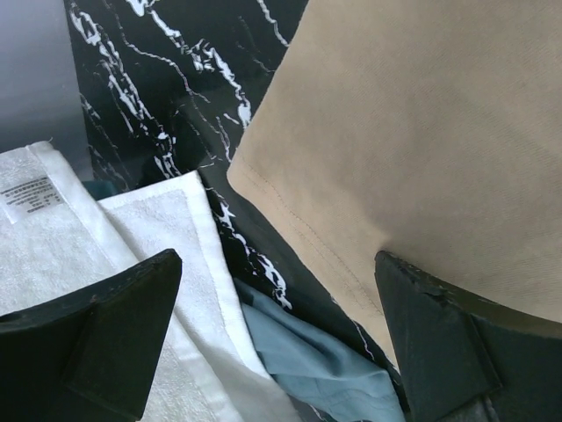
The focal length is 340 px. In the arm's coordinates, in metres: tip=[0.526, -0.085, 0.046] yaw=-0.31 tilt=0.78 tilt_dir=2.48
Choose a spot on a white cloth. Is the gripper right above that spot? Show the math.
White cloth: pixel (167, 214)
Where the gripper would land: (316, 230)
Offset right in the picture ≈ -0.122 m
Offset up in the picture ≈ -0.043 m (measured in the arm's xy plane; from this camera angle, the point appears above the landing spot)
Picture right, in the arm's axes = (cos(yaw), sin(yaw)) = (cos(-0.31), sin(-0.31)) = (0.952, -0.305)
Picture up, in the arm's axes = (-sin(yaw), cos(yaw)) = (0.305, 0.952)
Move = offset right × picture right + offset up × picture up = -0.122 × (0.952, -0.305) + (-0.043) × (0.305, 0.952) = (-0.129, -0.004) m
Goal = tip + move = (0.526, -0.085) + (-0.129, -0.004) = (0.397, -0.089) m
Distance to move = √((-0.129)² + (-0.004)²) = 0.129 m
Lined up (within 0.02 m)? 0.129 ≥ 0.02, so no
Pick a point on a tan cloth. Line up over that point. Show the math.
Tan cloth: pixel (402, 135)
Where the gripper would land: (316, 230)
Offset right in the picture ≈ 0.033 m
Offset up in the picture ≈ 0.059 m
Picture right, in the arm's axes = (cos(yaw), sin(yaw)) = (cos(-0.31), sin(-0.31)) = (0.952, -0.305)
Picture up, in the arm's axes = (-sin(yaw), cos(yaw)) = (0.305, 0.952)
Move = offset right × picture right + offset up × picture up = 0.033 × (0.952, -0.305) + 0.059 × (0.305, 0.952) = (0.049, 0.046) m
Goal = tip + move = (0.526, -0.085) + (0.049, 0.046) = (0.575, -0.039) m
Distance to move = √(0.049² + 0.046²) = 0.067 m
Lined up before moving (within 0.02 m)? 0.067 ≥ 0.02, so no
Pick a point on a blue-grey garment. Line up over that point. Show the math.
Blue-grey garment: pixel (317, 369)
Where the gripper would land: (316, 230)
Offset right in the picture ≈ 0.017 m
Offset up in the picture ≈ -0.091 m
Picture right, in the arm's axes = (cos(yaw), sin(yaw)) = (cos(-0.31), sin(-0.31)) = (0.952, -0.305)
Picture up, in the arm's axes = (-sin(yaw), cos(yaw)) = (0.305, 0.952)
Move = offset right × picture right + offset up × picture up = 0.017 × (0.952, -0.305) + (-0.091) × (0.305, 0.952) = (-0.012, -0.092) m
Goal = tip + move = (0.526, -0.085) + (-0.012, -0.092) = (0.514, -0.177) m
Distance to move = √((-0.012)² + (-0.092)²) = 0.093 m
Lined up before moving (within 0.02 m)? 0.093 ≥ 0.02, so no
